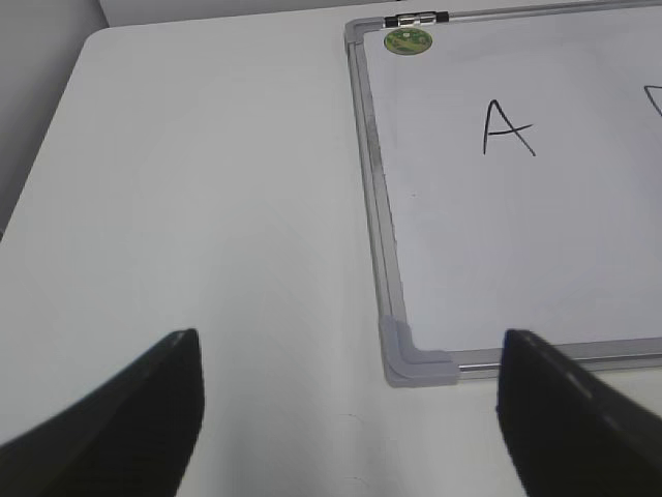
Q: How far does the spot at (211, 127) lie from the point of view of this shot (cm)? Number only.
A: 52.7
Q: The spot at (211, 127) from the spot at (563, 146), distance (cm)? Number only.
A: 34.3
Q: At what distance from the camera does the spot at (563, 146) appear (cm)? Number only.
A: 47.1
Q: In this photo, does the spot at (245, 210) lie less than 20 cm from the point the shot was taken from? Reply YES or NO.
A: NO
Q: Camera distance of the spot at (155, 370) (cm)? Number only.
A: 9.6
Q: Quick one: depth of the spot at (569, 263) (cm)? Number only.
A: 39.5
